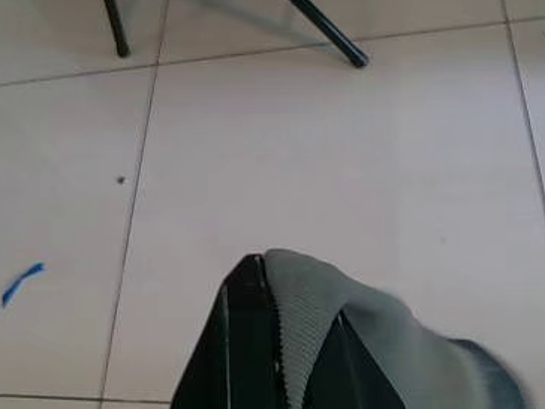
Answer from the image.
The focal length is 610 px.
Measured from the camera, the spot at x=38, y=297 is 899 millimetres away.
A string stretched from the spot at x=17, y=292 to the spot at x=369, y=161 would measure 565 millimetres.
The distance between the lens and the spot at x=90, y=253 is 914 millimetres.
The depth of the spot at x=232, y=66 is 1021 millimetres.
